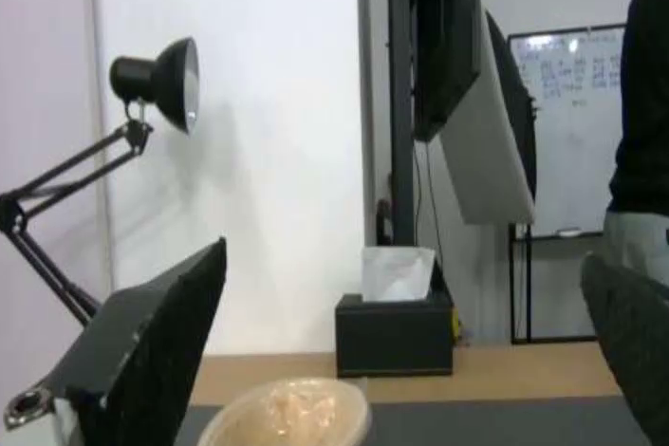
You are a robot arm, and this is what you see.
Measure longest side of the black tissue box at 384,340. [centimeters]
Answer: Around 19.4 cm
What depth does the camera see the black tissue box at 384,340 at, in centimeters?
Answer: Around 78.3 cm
